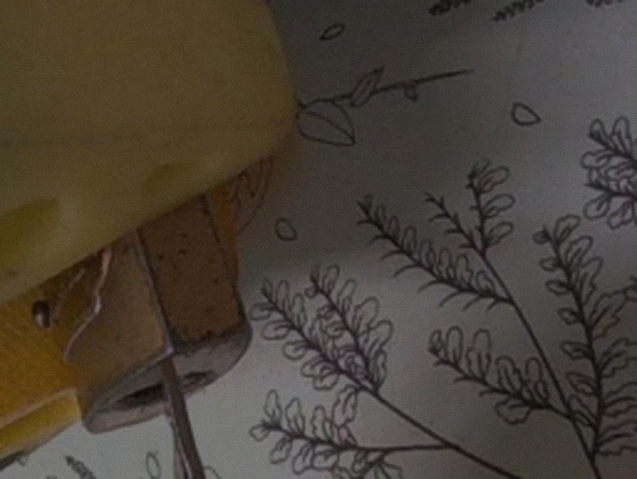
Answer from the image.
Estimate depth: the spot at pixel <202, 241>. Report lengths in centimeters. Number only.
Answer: 9
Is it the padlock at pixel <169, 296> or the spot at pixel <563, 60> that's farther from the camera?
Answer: spot at pixel <563, 60>
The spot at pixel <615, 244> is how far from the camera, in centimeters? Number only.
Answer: 11
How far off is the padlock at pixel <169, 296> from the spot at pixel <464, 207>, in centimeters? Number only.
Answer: 5
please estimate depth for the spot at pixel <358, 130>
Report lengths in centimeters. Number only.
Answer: 13
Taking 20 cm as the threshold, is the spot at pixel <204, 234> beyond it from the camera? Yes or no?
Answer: No
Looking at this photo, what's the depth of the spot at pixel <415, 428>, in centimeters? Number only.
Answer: 12
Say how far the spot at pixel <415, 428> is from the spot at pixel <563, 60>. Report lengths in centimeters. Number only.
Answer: 5
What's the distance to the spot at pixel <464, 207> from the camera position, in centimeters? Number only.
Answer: 12
